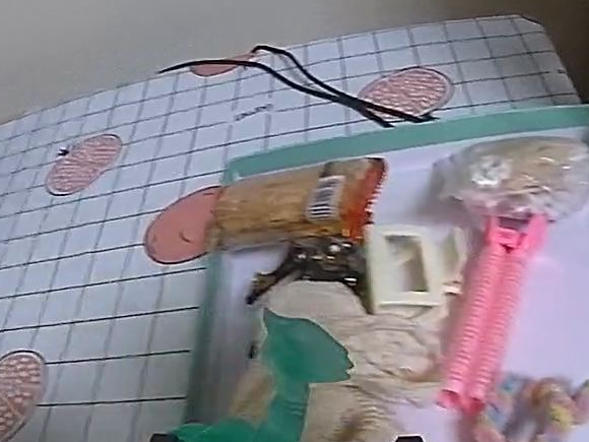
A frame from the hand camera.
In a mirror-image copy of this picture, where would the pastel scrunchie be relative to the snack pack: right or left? left
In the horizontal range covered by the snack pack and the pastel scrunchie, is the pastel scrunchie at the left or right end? right
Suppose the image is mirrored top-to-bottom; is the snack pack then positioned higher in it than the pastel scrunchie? no
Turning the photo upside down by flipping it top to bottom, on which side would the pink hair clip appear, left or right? right
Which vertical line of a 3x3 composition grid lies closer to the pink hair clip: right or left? right
